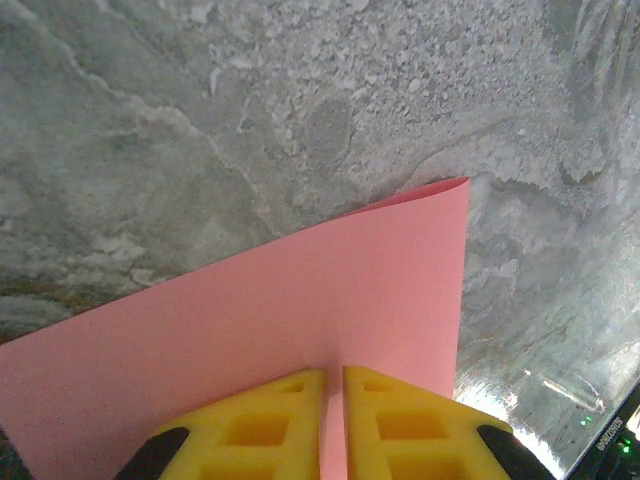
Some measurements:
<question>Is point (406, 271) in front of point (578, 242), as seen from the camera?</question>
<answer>yes</answer>
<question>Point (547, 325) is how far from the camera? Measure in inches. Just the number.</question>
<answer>6.9</answer>
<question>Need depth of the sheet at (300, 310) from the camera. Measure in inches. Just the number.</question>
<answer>3.2</answer>
